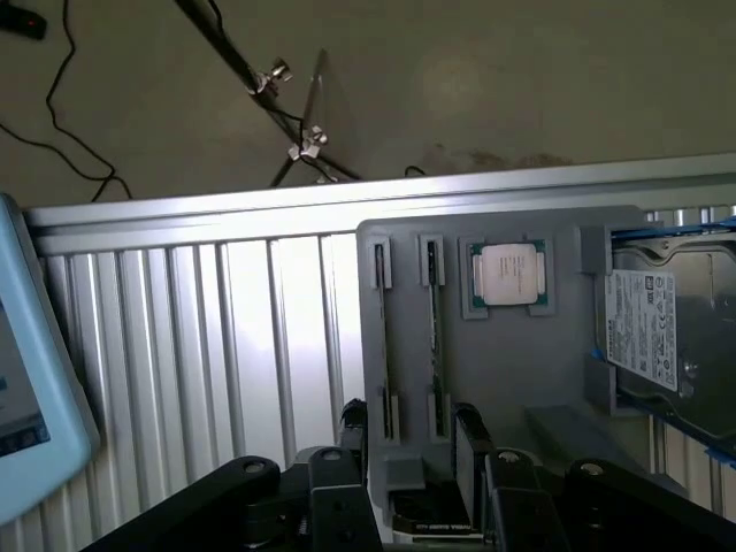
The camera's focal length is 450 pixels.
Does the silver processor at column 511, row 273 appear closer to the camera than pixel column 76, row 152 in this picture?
yep
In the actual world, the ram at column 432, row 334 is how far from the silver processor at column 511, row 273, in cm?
Roughly 6.8 centimeters in a straight line.
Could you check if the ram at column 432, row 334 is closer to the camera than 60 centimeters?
yep
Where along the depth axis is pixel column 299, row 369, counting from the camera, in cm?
Around 34.3 centimeters.
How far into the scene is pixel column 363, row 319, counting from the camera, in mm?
Roughly 325 millimeters from the viewpoint.
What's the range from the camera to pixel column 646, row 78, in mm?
Its depth is about 1185 millimeters.
